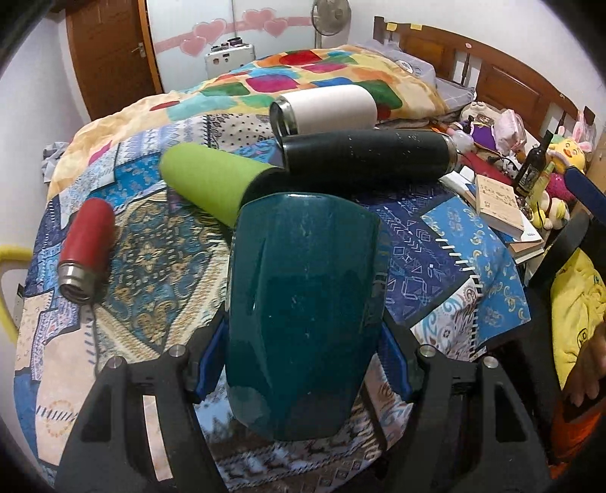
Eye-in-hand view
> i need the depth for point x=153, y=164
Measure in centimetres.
38.9 cm
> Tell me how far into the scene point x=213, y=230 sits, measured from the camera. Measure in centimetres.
21.6 cm
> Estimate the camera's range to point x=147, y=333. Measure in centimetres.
15.1 cm
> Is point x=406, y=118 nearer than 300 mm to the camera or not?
No
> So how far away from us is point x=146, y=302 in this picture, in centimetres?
16.9 cm
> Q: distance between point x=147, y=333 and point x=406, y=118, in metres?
0.932 m
